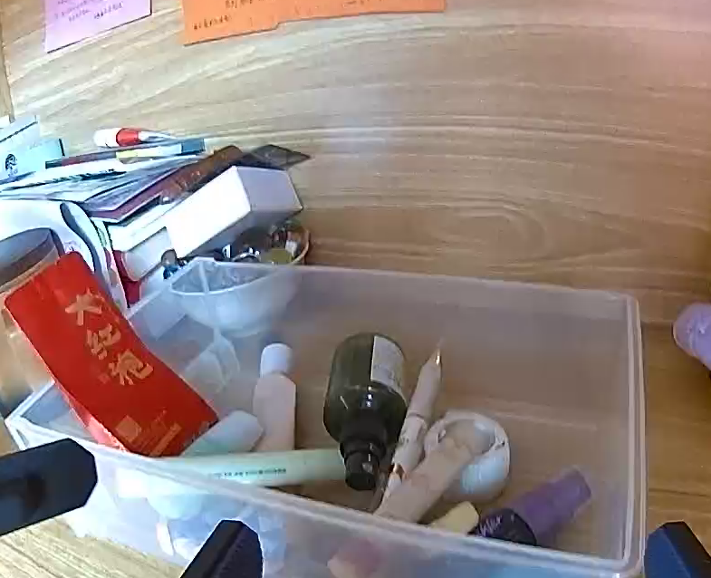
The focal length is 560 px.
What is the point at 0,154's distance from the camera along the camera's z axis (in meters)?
0.442

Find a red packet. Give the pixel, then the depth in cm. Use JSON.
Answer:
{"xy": [108, 364], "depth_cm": 26.1}

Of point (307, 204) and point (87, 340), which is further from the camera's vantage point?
point (307, 204)

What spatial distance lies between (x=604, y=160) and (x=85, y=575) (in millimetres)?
374

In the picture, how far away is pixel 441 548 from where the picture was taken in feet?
0.455

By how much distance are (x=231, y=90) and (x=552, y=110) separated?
23.6 cm

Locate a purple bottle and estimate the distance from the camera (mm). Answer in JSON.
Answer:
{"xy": [542, 509], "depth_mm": 200}

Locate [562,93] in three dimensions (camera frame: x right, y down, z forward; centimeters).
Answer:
(12.2, -12.5, 31.5)

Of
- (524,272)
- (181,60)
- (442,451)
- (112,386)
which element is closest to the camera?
(442,451)

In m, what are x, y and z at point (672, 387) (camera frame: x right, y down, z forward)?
(0.186, 0.054, 0.288)

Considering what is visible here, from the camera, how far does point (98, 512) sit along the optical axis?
227 millimetres

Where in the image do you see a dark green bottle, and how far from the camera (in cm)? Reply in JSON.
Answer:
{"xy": [366, 391], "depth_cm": 25.2}

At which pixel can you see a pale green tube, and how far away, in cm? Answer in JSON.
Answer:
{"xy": [271, 466], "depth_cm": 23.8}

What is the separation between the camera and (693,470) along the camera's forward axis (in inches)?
8.98

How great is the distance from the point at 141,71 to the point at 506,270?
13.56 inches

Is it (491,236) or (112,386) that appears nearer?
(112,386)

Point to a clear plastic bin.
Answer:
(629,419)

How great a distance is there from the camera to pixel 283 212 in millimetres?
402

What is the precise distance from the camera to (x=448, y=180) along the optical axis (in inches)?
14.63

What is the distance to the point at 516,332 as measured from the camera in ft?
0.900

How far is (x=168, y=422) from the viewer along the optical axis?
0.261 m

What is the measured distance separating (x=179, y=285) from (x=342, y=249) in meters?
0.143
